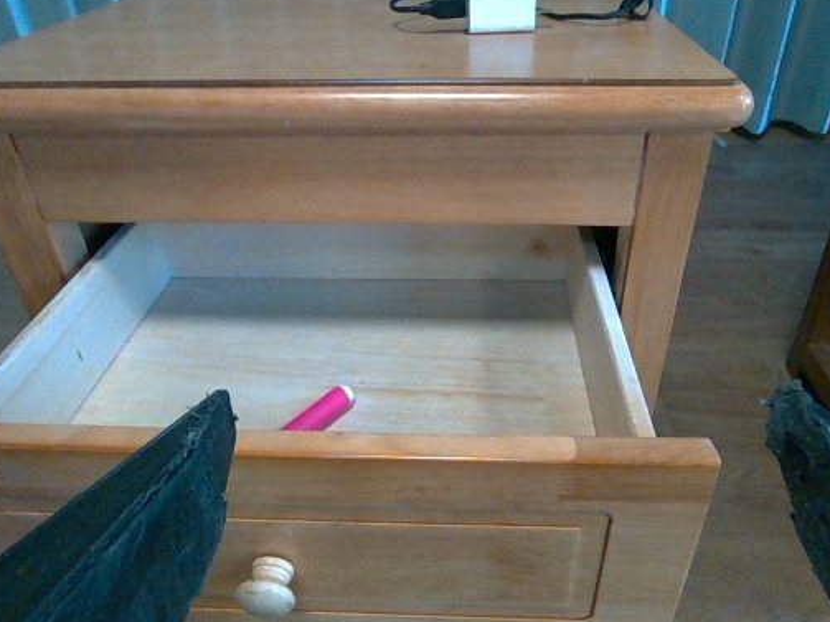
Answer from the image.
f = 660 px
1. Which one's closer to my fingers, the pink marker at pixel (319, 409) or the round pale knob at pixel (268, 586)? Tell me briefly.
closer: the round pale knob
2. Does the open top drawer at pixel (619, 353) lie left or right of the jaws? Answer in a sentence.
It's right for the open top drawer at pixel (619, 353).
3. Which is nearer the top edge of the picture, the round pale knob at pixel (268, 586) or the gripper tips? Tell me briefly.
The gripper tips are closer to the top edge than the round pale knob at pixel (268, 586).
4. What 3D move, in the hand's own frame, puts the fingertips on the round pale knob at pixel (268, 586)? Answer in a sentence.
The TCP reaches the round pale knob at pixel (268, 586) after a tool-frame translation of 0.081 m left, 0.189 m down and 0.094 m forward.
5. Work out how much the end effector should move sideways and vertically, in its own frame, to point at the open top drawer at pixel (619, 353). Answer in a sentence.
The alignment correction needed for the open top drawer at pixel (619, 353) in the gripper's own frame is 0.090 m right and 0.154 m down.
